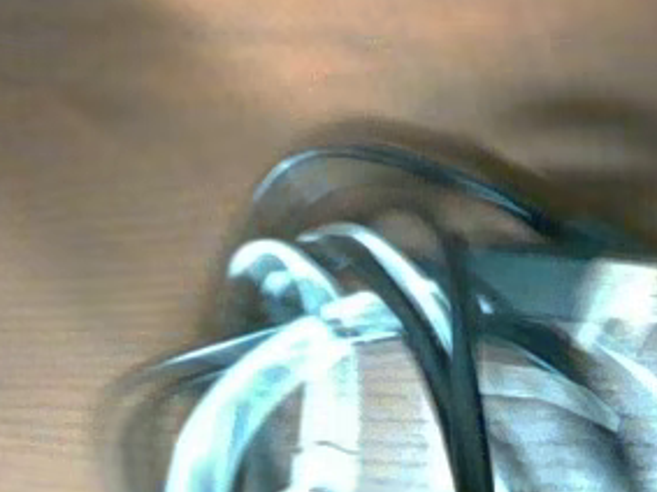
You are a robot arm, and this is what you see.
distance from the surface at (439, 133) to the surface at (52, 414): 0.149 meters
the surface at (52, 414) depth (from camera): 0.242 meters
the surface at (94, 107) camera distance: 0.228 meters
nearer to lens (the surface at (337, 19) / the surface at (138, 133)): the surface at (337, 19)
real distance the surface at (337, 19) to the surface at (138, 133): 0.067 meters
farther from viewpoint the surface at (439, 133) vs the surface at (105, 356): the surface at (105, 356)
